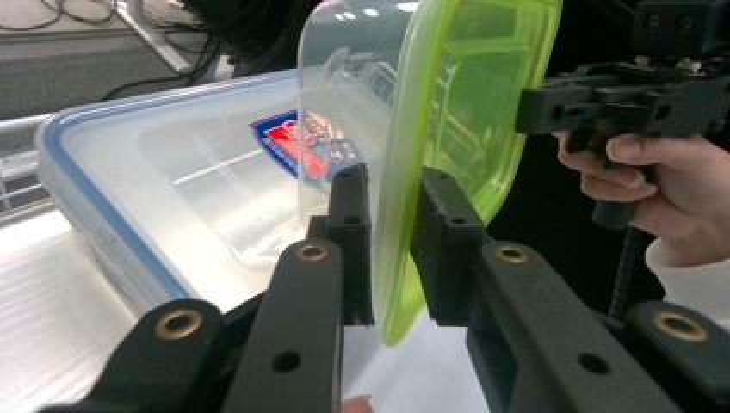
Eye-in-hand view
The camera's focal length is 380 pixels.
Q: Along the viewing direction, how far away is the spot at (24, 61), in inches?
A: 52.6 in
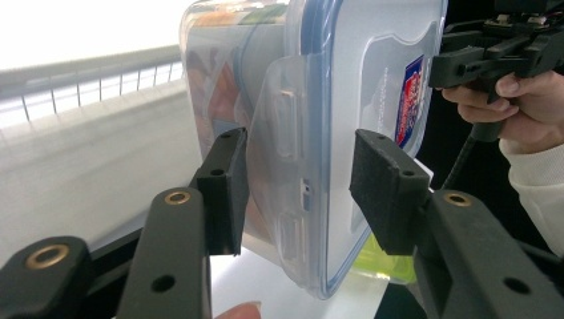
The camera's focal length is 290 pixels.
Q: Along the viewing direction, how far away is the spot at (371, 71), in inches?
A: 5.6 in
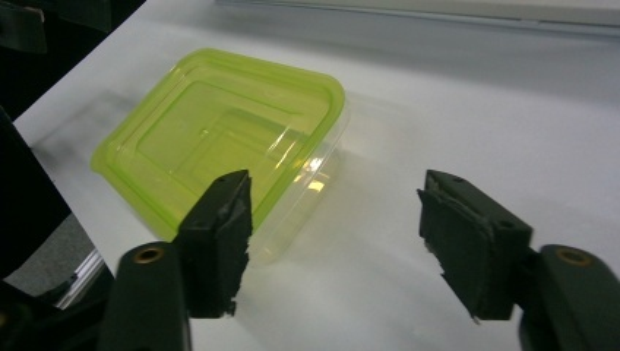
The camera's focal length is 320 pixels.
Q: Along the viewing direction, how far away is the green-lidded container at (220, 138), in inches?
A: 8.5 in
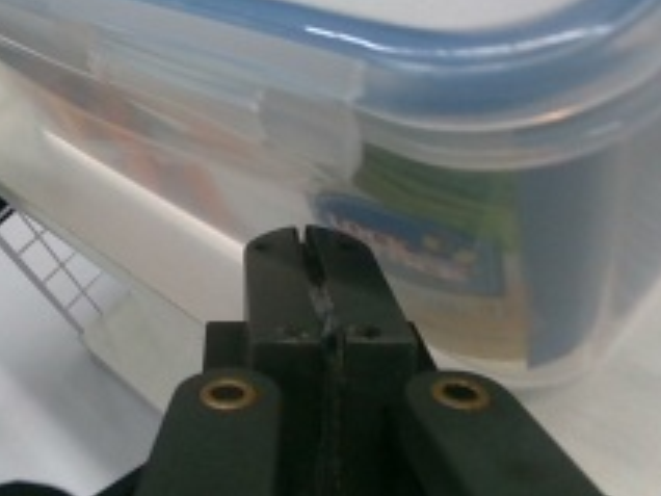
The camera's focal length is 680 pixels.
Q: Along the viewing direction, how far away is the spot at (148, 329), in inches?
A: 15.4 in
